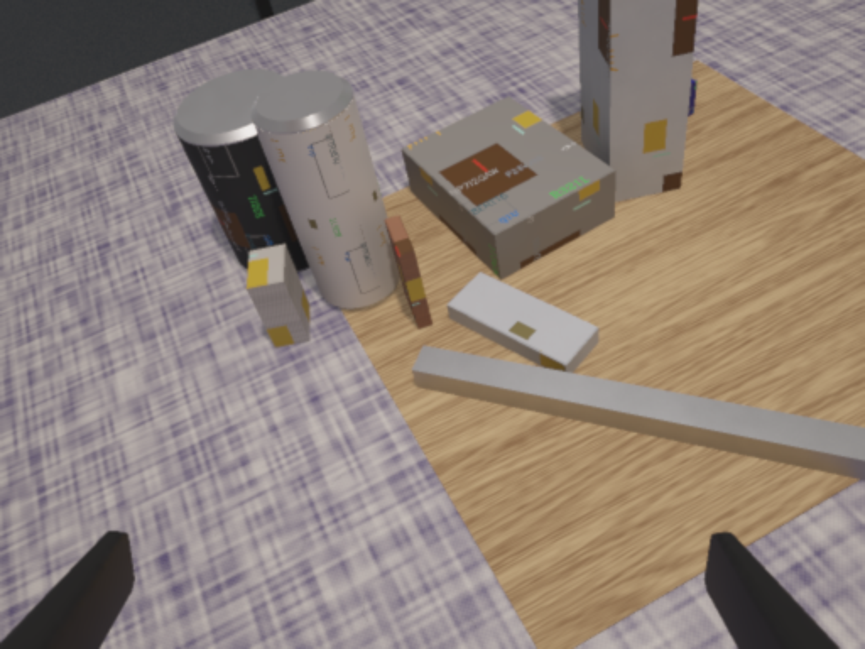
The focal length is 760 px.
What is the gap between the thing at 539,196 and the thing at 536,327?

approx. 10 millimeters

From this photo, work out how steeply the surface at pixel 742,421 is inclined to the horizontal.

approx. 0 deg

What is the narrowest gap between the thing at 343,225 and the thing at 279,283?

approx. 8 millimeters

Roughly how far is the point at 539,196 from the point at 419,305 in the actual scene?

approx. 96 millimeters

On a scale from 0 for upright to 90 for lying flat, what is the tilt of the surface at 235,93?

approx. 90 deg

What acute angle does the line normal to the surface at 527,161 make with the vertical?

approx. 0 deg

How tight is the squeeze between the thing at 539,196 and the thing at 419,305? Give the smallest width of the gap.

approx. 43 millimeters

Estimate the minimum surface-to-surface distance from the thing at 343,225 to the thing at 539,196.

approx. 42 millimeters

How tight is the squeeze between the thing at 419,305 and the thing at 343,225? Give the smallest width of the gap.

approx. 5 millimeters

